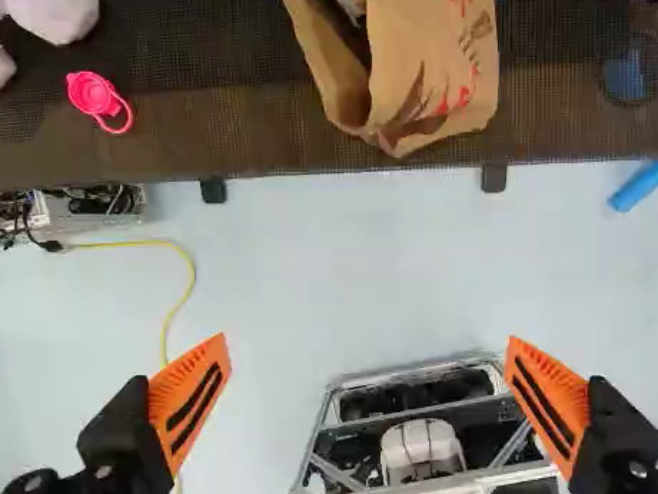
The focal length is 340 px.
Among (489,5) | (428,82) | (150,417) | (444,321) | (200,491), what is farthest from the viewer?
(200,491)

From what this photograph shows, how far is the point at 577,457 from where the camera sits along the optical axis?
0.339 feet

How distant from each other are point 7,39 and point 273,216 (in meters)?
0.71

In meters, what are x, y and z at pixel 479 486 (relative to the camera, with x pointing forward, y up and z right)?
(0.530, -0.410, 0.257)

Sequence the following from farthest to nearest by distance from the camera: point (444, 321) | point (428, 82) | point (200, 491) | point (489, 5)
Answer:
1. point (200, 491)
2. point (444, 321)
3. point (489, 5)
4. point (428, 82)

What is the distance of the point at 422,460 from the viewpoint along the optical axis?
0.65m

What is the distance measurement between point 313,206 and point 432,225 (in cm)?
38.8

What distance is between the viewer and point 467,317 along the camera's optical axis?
1.09 meters

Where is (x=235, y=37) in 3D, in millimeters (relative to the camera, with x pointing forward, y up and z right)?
(469, 265, -117)

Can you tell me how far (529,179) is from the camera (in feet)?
3.39

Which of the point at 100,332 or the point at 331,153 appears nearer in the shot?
the point at 331,153

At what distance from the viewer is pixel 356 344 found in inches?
44.91

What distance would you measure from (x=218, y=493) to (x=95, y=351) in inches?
26.39

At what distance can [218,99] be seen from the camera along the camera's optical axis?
0.48 meters

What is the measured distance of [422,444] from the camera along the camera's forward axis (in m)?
0.66

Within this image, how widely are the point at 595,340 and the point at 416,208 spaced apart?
29.51 inches

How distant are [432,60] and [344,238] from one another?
3.063 feet

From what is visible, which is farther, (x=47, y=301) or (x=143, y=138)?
(x=47, y=301)

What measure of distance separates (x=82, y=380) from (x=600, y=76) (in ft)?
5.37

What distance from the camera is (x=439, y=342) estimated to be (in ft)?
3.62

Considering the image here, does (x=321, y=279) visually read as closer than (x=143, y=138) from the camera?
No

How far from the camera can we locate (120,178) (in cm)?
50.7

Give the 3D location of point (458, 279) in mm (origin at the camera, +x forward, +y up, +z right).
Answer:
(1083, -107, 426)
